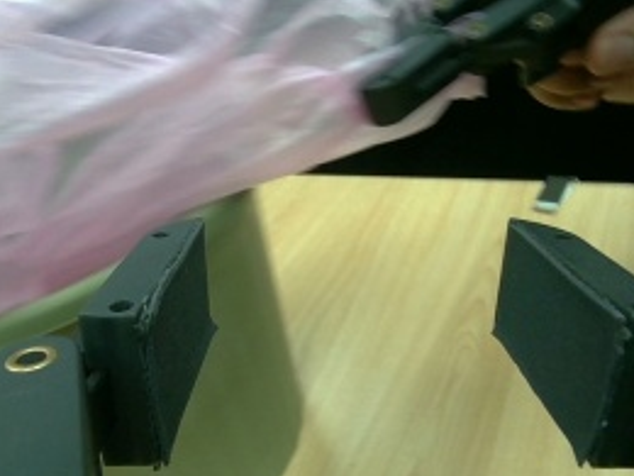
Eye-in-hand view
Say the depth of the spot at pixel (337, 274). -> 486 millimeters
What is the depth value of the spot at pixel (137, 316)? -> 74 millimeters
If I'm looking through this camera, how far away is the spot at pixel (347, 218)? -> 560 millimeters
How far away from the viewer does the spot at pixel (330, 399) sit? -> 370 millimeters
